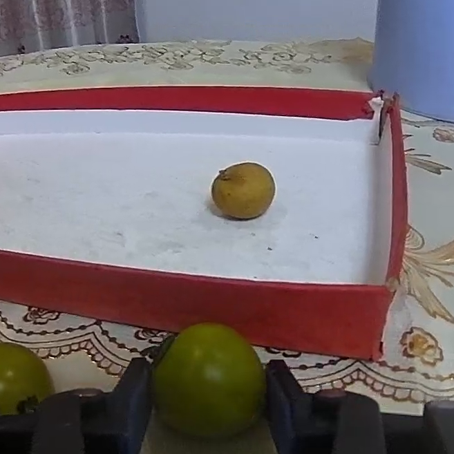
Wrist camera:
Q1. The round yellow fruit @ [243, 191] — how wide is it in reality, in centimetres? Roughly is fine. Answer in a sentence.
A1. The width of the round yellow fruit @ [243, 191] is 3 centimetres.

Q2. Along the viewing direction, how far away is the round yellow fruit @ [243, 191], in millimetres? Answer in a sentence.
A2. The distance between the lens and the round yellow fruit @ [243, 191] is 244 millimetres.

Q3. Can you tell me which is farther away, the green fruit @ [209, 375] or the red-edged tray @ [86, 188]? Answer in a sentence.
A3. Of the green fruit @ [209, 375] and the red-edged tray @ [86, 188], the more distant from the viewpoint is the red-edged tray.

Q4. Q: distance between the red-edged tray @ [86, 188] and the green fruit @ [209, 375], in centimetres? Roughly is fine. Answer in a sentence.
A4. Going straight from the red-edged tray @ [86, 188] to the green fruit @ [209, 375] covers 20 centimetres.

